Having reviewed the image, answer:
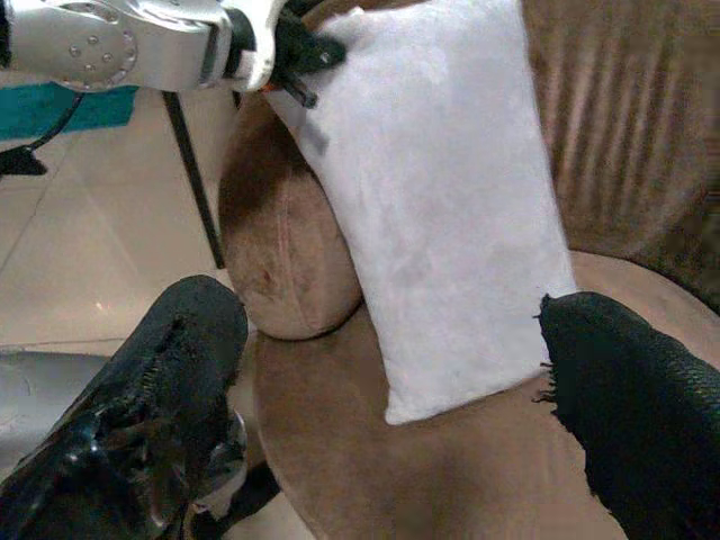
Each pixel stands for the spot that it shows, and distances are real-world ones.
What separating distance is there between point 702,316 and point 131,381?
0.772 meters

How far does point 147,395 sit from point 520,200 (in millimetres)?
475

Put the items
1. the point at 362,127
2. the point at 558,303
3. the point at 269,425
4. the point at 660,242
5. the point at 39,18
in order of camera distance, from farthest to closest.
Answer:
the point at 660,242
the point at 269,425
the point at 362,127
the point at 39,18
the point at 558,303

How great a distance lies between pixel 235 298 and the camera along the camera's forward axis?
0.105 meters

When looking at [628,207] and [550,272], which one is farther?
[628,207]

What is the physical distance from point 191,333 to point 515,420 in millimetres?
512

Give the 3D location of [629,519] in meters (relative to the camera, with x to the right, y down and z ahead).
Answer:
(0.045, 0.042, 0.077)

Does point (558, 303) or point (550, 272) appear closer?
point (558, 303)

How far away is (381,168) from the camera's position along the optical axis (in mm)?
452

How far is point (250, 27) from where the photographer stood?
1.150 feet

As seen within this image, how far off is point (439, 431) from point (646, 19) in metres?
0.551

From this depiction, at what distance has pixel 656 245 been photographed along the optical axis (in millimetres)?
677

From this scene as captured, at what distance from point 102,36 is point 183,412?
0.284 m

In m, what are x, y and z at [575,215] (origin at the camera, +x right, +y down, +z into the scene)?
(0.313, -0.073, 0.664)

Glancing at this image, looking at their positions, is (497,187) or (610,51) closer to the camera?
(497,187)

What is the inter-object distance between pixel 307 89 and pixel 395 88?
0.083m

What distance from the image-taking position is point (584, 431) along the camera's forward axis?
8.6 centimetres

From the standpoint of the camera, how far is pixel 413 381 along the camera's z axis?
0.505 metres

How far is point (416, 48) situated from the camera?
1.425ft

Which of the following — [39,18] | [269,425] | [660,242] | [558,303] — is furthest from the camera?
[660,242]

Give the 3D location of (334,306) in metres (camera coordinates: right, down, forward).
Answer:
(-0.030, 0.050, 0.570)

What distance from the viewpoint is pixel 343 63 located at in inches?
16.74

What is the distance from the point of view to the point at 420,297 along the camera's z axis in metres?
0.489
